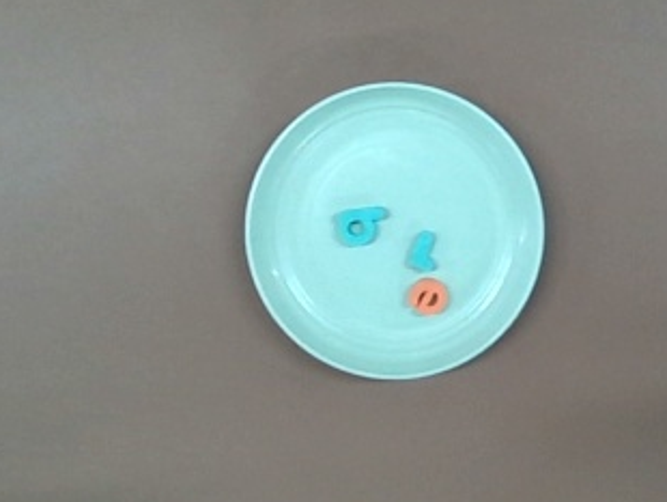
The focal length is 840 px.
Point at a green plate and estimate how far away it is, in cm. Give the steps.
Pixel: (394, 229)
Edges: (244, 231), (545, 231)
Apparent size = 545 - 244 = 301 px
Real size ~ 20.1 cm
Depth = focal length * real size / apparent size = 840 * 20.1 / 301 = 56.1 cm
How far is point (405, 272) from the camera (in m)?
0.580
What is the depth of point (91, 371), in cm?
59.3
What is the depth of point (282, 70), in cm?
57.0
